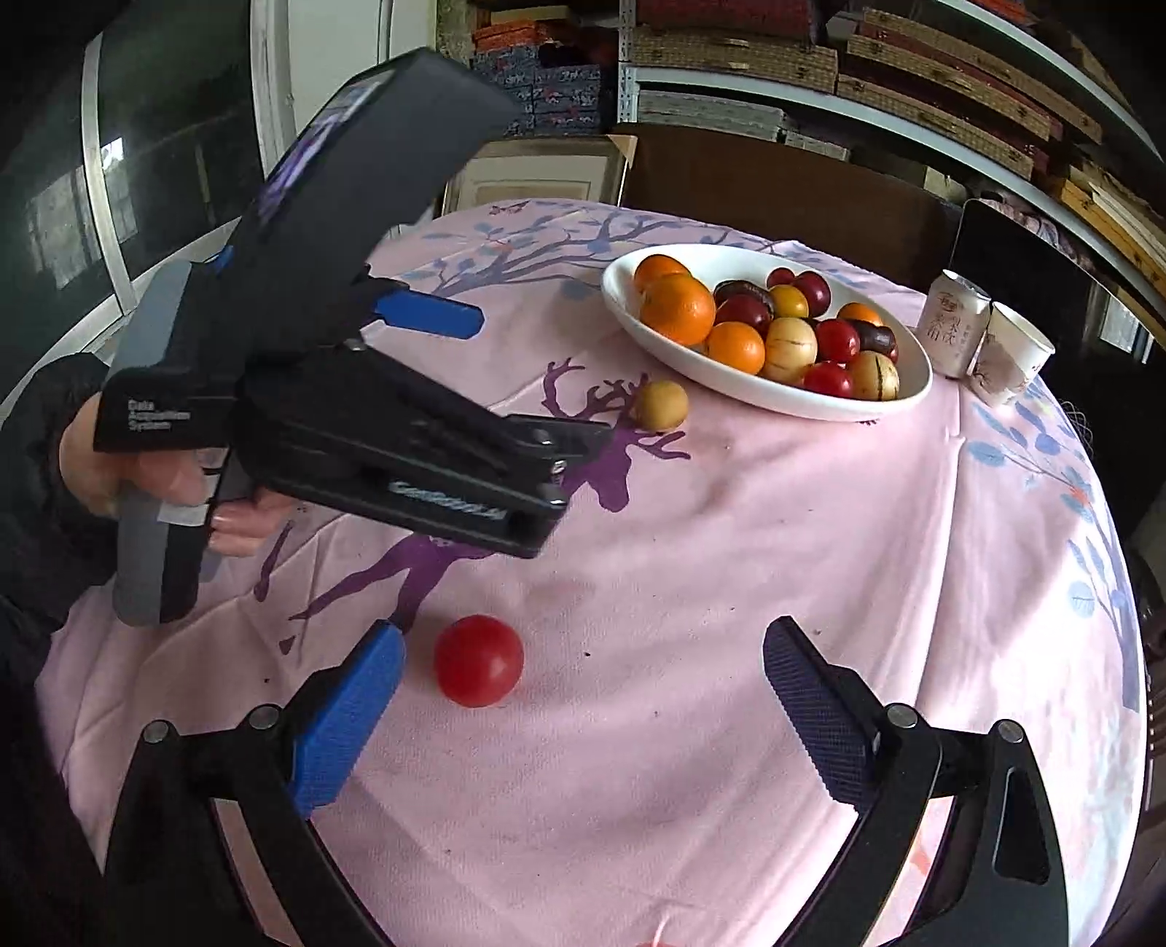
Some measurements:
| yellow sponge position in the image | not in view |
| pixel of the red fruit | (478, 660) |
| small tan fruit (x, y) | (660, 405) |
